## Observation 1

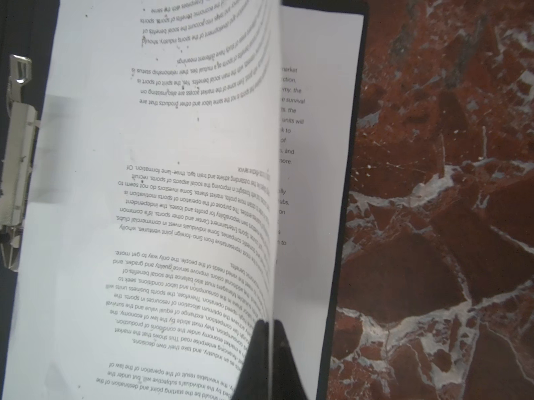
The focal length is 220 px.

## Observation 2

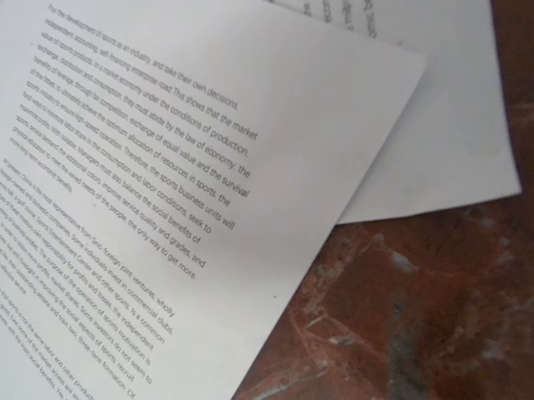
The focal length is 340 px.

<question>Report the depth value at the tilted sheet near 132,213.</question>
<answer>approximately 5.9 inches</answer>
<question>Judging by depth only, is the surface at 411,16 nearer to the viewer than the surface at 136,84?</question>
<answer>yes</answer>
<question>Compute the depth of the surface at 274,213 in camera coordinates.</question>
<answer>approximately 5.1 inches</answer>
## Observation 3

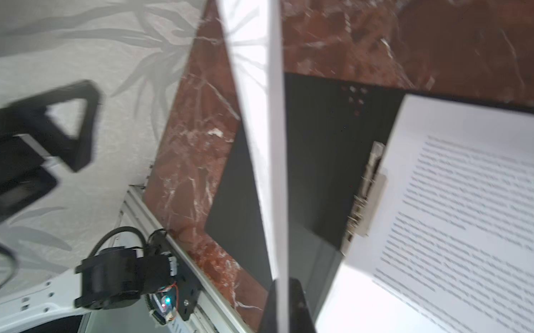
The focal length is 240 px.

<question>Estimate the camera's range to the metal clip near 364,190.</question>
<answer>approximately 11.3 inches</answer>
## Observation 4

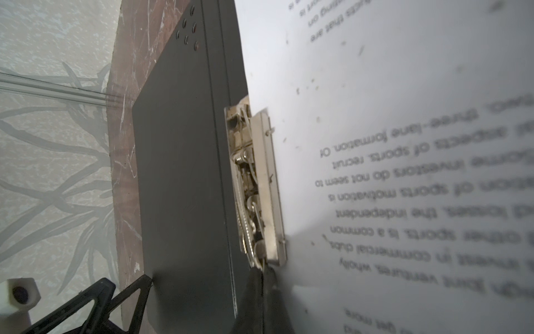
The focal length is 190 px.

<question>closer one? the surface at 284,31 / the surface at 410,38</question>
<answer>the surface at 410,38</answer>
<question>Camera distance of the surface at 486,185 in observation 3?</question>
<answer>approximately 8.4 inches</answer>
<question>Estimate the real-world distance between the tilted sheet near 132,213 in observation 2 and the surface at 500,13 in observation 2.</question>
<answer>approximately 5.7 inches</answer>
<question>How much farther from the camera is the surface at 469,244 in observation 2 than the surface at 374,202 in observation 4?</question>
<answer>2.0 inches</answer>
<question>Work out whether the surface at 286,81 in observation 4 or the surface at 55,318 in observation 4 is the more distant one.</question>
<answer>the surface at 55,318 in observation 4</answer>
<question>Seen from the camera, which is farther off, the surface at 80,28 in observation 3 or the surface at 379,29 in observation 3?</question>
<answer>the surface at 80,28 in observation 3</answer>
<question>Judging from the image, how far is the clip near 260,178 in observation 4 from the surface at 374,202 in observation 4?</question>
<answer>approximately 1.9 inches</answer>
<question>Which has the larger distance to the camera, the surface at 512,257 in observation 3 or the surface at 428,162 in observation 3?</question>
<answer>the surface at 428,162 in observation 3</answer>
